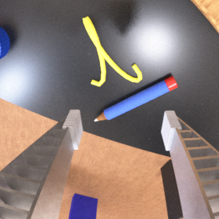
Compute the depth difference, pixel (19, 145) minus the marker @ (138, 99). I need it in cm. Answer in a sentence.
Subtracting the depth of the marker @ (138, 99) from that of pixel (19, 145) gives 122.5 centimetres.
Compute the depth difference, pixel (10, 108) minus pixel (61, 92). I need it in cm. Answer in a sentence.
Subtracting the depth of pixel (61, 92) from that of pixel (10, 108) gives 93.3 centimetres.
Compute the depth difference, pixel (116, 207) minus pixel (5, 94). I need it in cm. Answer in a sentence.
Subtracting the depth of pixel (5, 94) from that of pixel (116, 207) gives 189.1 centimetres.
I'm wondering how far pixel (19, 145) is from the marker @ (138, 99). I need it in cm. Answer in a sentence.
A string stretched from the marker @ (138, 99) to pixel (19, 145) would measure 157.7 centimetres.
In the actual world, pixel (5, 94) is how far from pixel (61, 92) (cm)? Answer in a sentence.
From pixel (5, 94) to pixel (61, 92) it is 12.0 centimetres.
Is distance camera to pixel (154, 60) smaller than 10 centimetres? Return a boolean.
False
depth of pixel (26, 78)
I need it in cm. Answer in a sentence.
From where the picture was taken, pixel (26, 78) is about 26.2 centimetres away.
